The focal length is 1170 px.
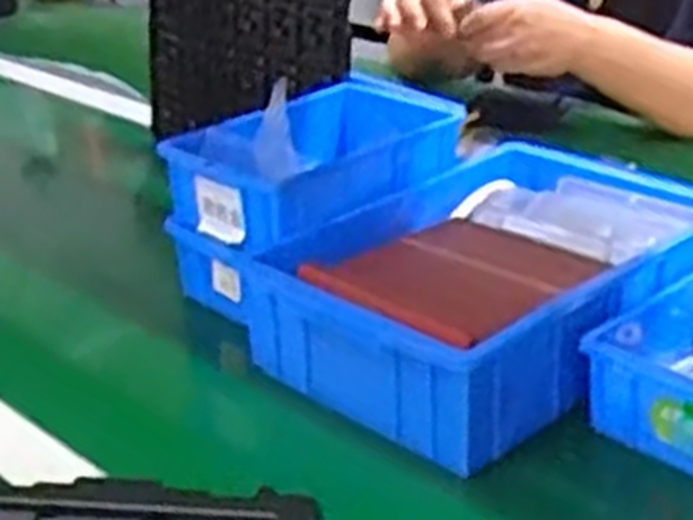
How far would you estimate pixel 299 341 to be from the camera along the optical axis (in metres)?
0.744

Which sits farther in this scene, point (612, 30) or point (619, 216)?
point (612, 30)

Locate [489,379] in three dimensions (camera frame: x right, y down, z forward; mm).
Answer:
(80, 67, 654)

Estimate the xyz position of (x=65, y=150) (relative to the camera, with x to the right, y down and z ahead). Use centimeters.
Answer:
(-59.5, -23.3, 246.7)

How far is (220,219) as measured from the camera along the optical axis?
0.834 metres

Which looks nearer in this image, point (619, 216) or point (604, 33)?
point (619, 216)

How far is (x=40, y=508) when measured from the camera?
595mm

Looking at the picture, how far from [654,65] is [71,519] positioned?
75.5 centimetres

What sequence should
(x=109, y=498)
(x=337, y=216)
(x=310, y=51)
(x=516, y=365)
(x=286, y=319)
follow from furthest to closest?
(x=310, y=51), (x=337, y=216), (x=286, y=319), (x=516, y=365), (x=109, y=498)

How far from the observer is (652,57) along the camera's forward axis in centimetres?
111.9

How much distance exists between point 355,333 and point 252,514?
0.491ft

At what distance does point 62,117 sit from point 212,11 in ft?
4.212

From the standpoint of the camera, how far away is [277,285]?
2.425 ft

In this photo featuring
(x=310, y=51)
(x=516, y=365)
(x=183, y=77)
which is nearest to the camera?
(x=516, y=365)

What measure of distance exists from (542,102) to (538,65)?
104 mm

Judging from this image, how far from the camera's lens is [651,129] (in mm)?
1166

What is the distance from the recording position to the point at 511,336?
0.658 m

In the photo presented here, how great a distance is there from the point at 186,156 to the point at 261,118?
90 mm

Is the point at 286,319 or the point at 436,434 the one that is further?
the point at 286,319

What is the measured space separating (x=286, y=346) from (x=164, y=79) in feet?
1.782

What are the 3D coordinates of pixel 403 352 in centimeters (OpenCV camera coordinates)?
(3.2, 5.3, 67.2)

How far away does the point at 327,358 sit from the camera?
72.9 cm

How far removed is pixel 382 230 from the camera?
34.12 inches
